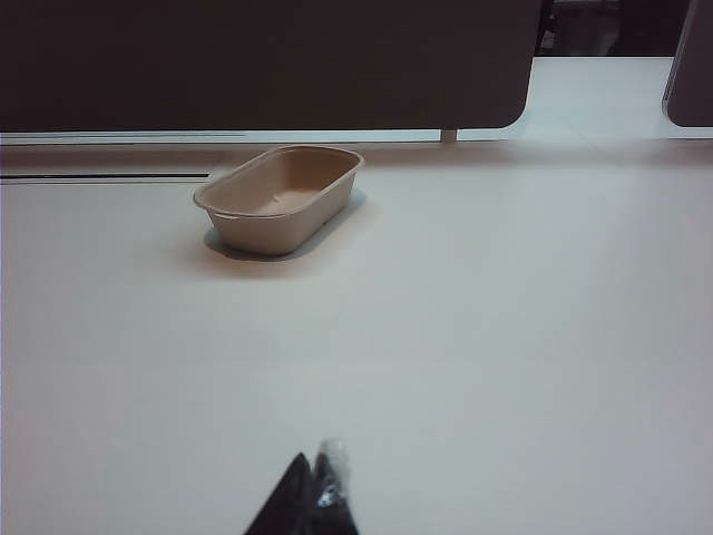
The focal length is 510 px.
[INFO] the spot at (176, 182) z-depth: 61.9 centimeters.
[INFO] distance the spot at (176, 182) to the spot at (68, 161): 18.5 centimeters.
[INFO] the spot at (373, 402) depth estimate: 30.7 centimeters.
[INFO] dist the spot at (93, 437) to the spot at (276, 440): 10.4 centimeters.
